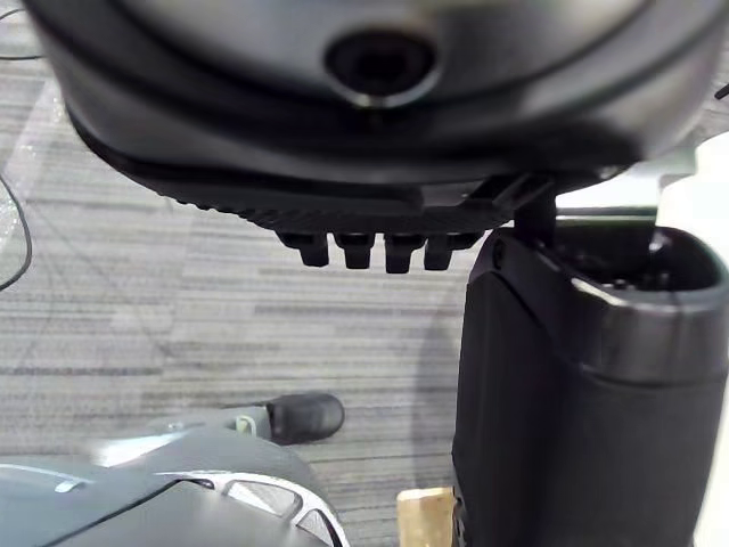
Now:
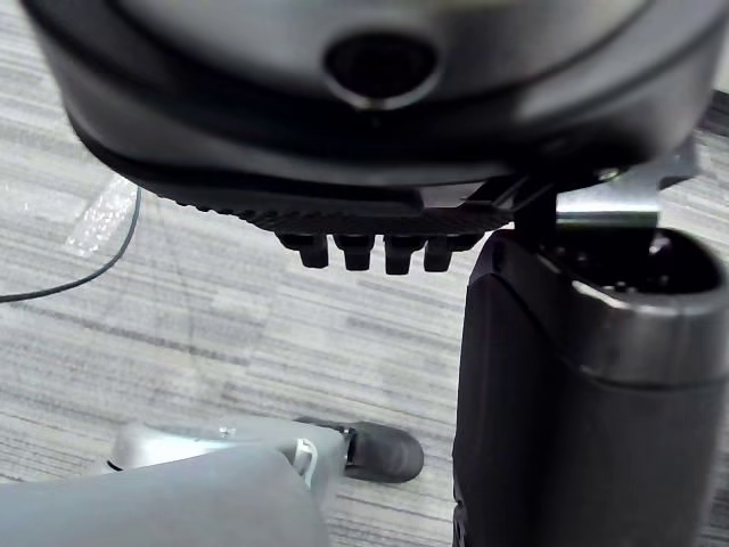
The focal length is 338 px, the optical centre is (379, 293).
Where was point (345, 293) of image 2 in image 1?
[243, 280]
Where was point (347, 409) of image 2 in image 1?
[266, 386]
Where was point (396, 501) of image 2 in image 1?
[326, 454]
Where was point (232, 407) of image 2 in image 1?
[150, 411]
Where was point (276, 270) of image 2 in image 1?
[167, 272]
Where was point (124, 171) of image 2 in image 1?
on the gripper
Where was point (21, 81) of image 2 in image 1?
out of view
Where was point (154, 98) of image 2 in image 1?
on the gripper
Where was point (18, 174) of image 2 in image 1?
out of view
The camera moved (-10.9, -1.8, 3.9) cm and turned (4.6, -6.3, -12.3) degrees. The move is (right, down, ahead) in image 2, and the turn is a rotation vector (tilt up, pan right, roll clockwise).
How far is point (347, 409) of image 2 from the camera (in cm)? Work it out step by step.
Match in image 1: (266, 386)
Lens distortion: small
Without the rotation = (266, 386) rotated by (-4.6, 6.3, 12.3) degrees = (284, 390)
Shift in x = 284 - 347 = -63 px
Pixels from centre = 284 - 379 = -95 px
Depth = (focal length * move right - pixels from centre * move ahead) / shift = (338 * (-10.9) - (-95) * 3.9) / (-63) = (-3684.2 - (-370.5)) / (-63) = -3313.7 / (-63) = 52.6 cm
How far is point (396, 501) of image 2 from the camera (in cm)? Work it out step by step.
Match in image 1: (326, 454)
Lens distortion: small
Without the rotation = (326, 454) rotated by (-4.6, 6.3, 12.3) degrees = (325, 474)
Shift in x = 325 - 396 = -71 px
Pixels from centre = 325 - 379 = -54 px
Depth = (focal length * move right - pixels from centre * move ahead) / shift = (338 * (-10.9) - (-54) * 3.9) / (-71) = (-3684.2 - (-210.6)) / (-71) = -3473.6 / (-71) = 48.9 cm
